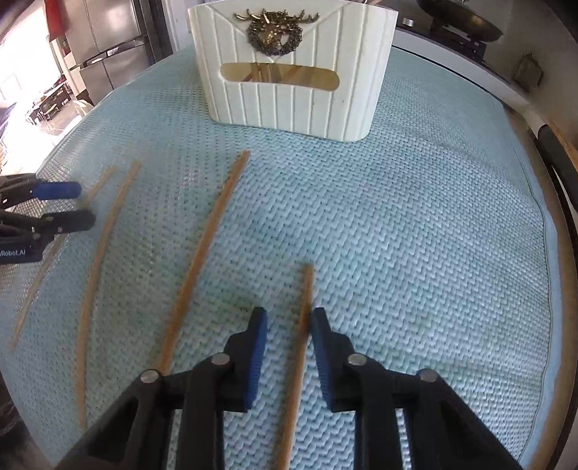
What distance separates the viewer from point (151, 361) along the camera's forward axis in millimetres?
105

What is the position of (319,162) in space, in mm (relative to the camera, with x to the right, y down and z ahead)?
(23, -57, 179)

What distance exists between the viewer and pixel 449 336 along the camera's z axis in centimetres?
11.3

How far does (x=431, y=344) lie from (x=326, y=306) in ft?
0.23

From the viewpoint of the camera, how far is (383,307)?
12.5 cm

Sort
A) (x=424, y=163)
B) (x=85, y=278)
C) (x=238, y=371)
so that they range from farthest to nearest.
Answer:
(x=424, y=163) > (x=85, y=278) > (x=238, y=371)

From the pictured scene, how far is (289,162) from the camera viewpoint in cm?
17.7

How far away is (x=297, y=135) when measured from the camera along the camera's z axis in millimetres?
196

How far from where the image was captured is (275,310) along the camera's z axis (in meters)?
0.12

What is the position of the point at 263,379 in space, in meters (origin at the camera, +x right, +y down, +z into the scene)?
(-0.013, 0.074, 0.105)

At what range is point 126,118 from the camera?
24.0 cm

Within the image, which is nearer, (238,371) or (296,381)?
(238,371)

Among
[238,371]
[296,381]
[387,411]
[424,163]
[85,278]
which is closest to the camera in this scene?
[387,411]

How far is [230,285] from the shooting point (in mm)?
131

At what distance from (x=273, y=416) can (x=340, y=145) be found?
0.658 ft

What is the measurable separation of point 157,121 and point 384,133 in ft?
0.81

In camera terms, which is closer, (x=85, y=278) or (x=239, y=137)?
(x=85, y=278)

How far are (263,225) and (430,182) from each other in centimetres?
14.4

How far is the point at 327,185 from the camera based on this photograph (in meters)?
0.17

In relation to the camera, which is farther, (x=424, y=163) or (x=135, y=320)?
(x=424, y=163)

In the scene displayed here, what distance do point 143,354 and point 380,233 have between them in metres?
0.17

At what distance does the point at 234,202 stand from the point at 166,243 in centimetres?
5.4

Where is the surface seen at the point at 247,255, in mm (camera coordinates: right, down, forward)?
(-25, 12, 140)
